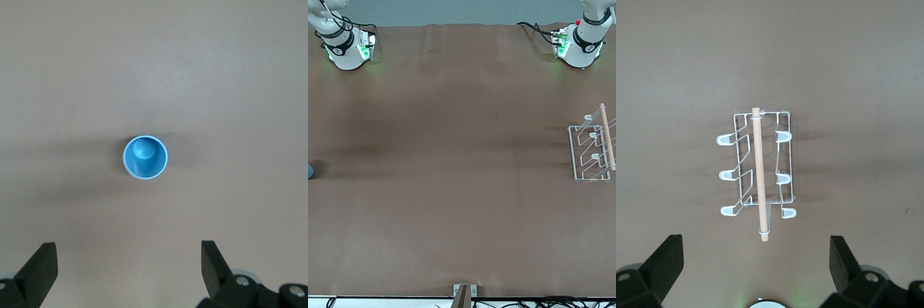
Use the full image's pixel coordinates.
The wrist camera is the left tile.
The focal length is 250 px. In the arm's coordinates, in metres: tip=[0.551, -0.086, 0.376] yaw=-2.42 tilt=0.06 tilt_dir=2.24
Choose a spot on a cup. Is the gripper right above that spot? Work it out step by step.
Cup: pixel (145, 157)
Going straight down, the gripper lands at: (139, 151)
Error right in the image: about 0.013 m
Error up in the image: about -0.013 m
Image right, in the arm's axes = (cos(yaw), sin(yaw)) = (cos(-2.42), sin(-2.42)) = (-0.751, -0.661)
Image up, in the arm's axes = (-sin(yaw), cos(yaw)) = (0.661, -0.751)
Move = error right * image right + error up * image up = 0.013 * (-0.751, -0.661) + (-0.013) * (0.661, -0.751) = (-0.018, 0.001) m
Target = tip + move = (0.551, -0.086) + (-0.018, 0.001) = (0.533, -0.085) m
Length of the move = sqrt((-0.018)^2 + 0.001^2) = 0.018 m
Lined up (within 0.02 m)? 0.018 < 0.02, so yes
